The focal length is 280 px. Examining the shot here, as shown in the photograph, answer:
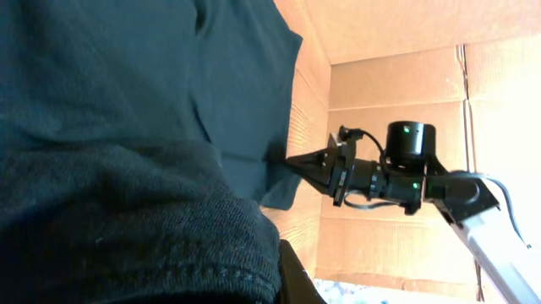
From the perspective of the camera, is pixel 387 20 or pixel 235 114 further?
pixel 387 20

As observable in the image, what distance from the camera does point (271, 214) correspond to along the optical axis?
1.727 ft

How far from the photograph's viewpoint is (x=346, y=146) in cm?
41.4

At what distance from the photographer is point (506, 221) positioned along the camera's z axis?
0.35 m

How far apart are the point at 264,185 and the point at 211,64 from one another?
22.5 centimetres

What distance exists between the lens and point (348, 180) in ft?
1.35

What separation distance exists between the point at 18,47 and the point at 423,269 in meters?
1.02

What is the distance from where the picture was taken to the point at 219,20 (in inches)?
12.78

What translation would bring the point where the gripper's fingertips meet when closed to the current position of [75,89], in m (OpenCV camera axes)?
(-0.124, -0.074, 0.078)

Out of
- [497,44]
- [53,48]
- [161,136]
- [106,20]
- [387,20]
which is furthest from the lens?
[497,44]

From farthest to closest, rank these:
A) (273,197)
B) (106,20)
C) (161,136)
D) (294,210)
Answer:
(294,210)
(273,197)
(161,136)
(106,20)

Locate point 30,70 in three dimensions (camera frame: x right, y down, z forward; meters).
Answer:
(-0.136, -0.047, 0.153)

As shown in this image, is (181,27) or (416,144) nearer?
(181,27)

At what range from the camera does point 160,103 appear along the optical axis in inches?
9.60

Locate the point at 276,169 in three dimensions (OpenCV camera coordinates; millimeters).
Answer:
(11, 31, 518)

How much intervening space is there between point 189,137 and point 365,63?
855 millimetres

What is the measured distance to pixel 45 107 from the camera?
161 millimetres

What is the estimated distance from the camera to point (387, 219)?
0.90 metres

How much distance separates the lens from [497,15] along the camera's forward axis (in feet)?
2.31

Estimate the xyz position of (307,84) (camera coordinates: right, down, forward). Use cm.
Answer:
(9.4, -17.6, 71.2)

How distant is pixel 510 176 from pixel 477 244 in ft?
1.99

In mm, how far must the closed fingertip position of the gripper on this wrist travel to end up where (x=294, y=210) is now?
582

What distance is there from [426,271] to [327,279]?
313mm

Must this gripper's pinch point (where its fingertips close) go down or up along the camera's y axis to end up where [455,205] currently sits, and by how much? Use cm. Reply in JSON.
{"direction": "down", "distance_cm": 3.8}

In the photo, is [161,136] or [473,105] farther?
[473,105]

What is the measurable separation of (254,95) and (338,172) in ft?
0.56

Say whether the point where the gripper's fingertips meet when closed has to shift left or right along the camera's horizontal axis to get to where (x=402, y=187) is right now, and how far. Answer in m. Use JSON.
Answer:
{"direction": "right", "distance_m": 0.197}
